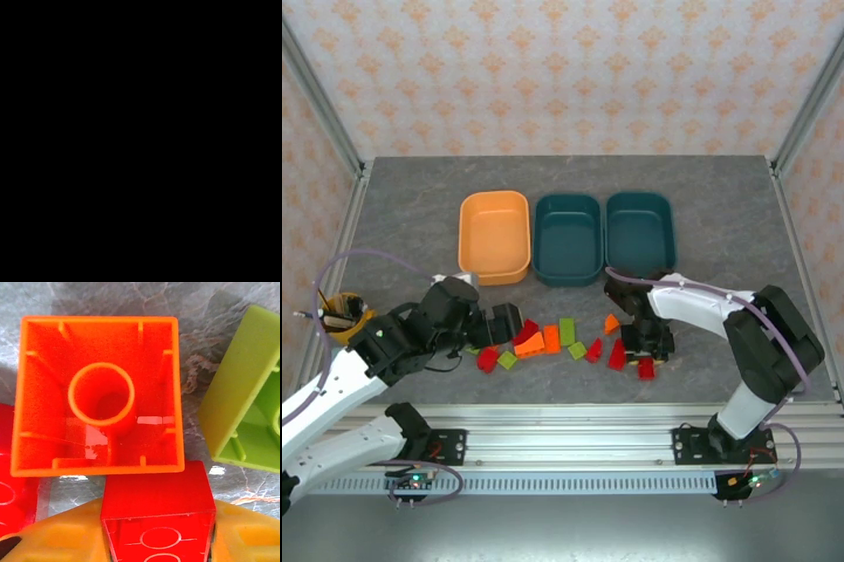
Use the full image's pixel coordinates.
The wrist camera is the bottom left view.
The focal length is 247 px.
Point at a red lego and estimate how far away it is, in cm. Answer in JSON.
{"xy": [158, 519], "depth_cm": 7.0}
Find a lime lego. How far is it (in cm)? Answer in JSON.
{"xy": [278, 413], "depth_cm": 5.2}
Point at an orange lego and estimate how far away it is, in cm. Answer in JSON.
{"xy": [98, 393], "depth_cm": 6.4}
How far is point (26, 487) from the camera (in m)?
0.06
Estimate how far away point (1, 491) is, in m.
0.06
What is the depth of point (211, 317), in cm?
6.1
